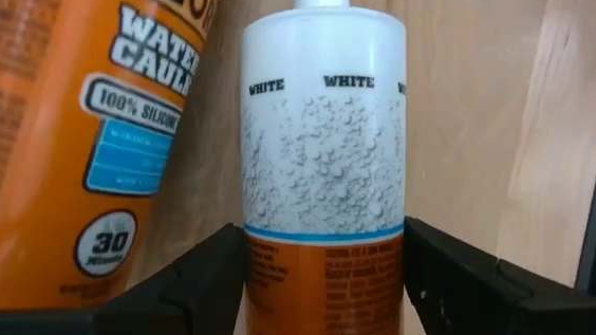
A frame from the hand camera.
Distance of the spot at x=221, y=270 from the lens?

75 millimeters

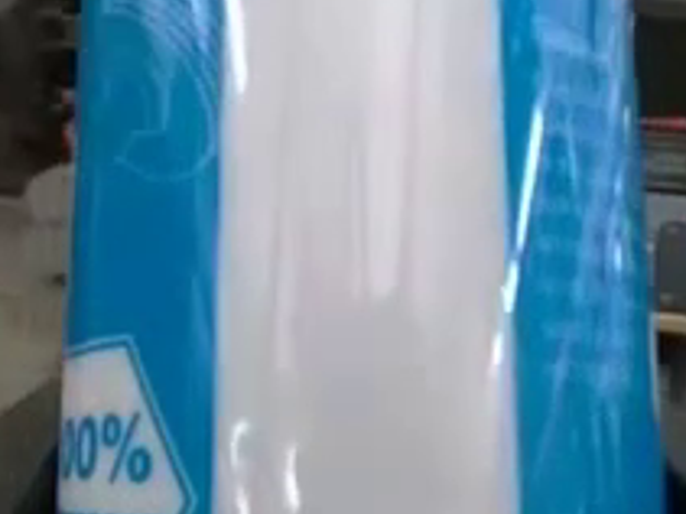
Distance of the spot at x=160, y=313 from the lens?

70 millimeters

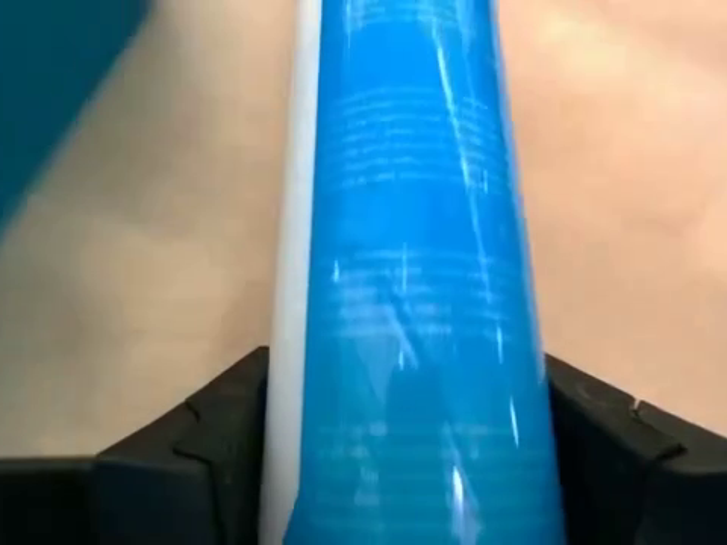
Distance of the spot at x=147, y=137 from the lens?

137 millimeters

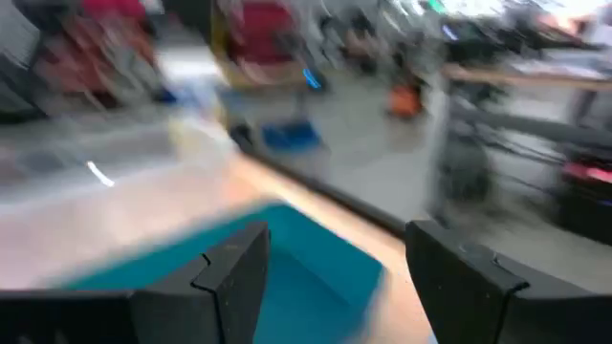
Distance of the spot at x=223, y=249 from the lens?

76 millimeters

